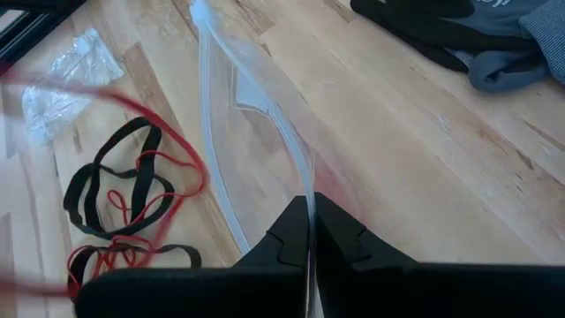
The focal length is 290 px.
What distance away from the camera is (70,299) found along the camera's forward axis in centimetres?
29.8

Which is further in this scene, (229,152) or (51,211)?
(51,211)

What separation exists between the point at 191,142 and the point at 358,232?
10.53 inches

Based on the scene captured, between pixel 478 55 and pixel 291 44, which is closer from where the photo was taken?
pixel 478 55

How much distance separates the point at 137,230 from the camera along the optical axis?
284mm

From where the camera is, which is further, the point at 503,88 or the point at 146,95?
the point at 146,95

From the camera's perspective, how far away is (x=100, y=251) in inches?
11.78

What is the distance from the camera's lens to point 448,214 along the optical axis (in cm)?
20.5

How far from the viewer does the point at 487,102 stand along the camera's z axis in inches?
8.67

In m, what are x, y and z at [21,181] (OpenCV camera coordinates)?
(-0.357, 0.031, 0.394)

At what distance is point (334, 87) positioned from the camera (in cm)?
27.1

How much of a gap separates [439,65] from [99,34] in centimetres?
48.0

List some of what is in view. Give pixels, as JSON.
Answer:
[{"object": "thin red rubber band", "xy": [101, 92]}, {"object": "clear ridge", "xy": [283, 125]}]

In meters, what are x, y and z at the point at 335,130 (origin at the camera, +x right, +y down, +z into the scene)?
(0.049, -0.025, 0.256)

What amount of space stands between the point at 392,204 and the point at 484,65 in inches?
4.91

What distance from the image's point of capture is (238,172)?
276 millimetres

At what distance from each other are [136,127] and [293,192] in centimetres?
21.6

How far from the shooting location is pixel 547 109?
0.205 m
